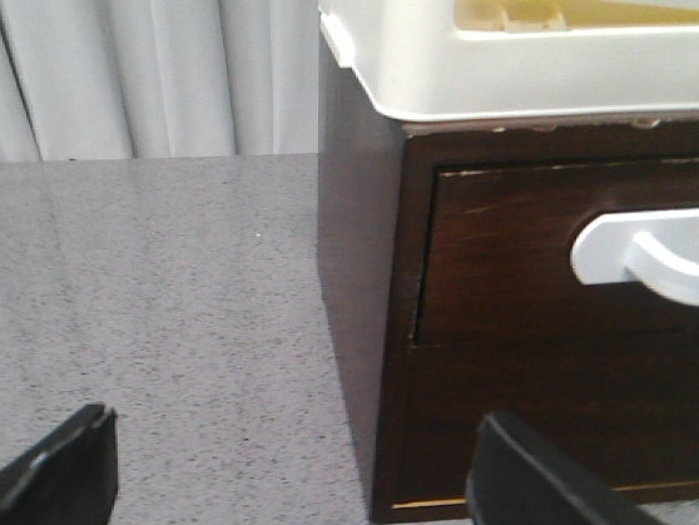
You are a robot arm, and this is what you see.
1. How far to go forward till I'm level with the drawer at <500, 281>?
About 12.9 cm.
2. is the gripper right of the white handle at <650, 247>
no
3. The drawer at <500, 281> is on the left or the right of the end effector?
Right, I think.
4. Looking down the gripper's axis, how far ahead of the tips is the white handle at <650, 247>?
Around 11.6 cm to go.
